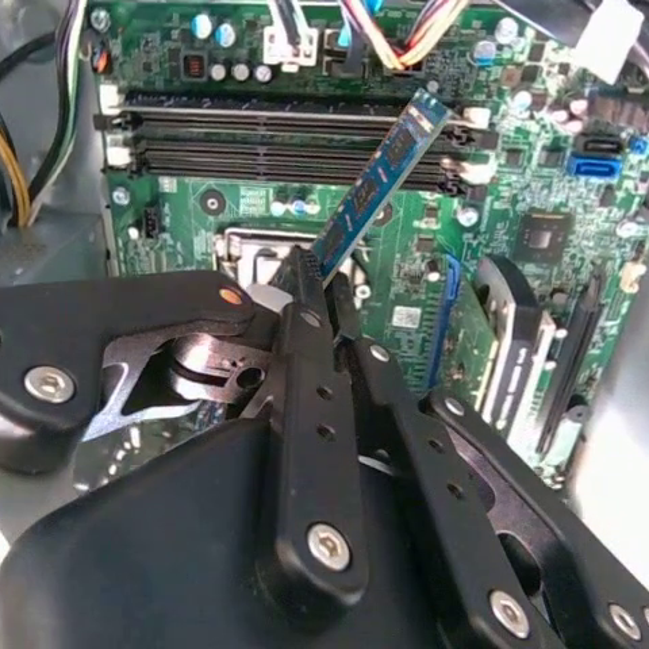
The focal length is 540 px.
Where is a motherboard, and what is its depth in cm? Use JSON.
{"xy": [496, 271], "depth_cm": 20.0}
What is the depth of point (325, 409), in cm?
9.2
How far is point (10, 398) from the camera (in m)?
0.069
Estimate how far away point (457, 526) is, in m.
0.078
